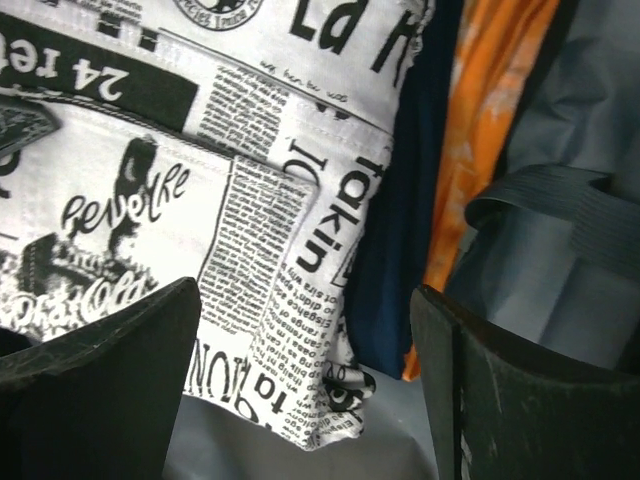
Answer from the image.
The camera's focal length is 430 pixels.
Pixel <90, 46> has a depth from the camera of 19 centimeters.
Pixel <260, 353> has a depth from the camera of 20 centimeters.
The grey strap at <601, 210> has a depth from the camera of 15 centimeters.
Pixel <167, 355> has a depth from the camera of 12 centimeters.
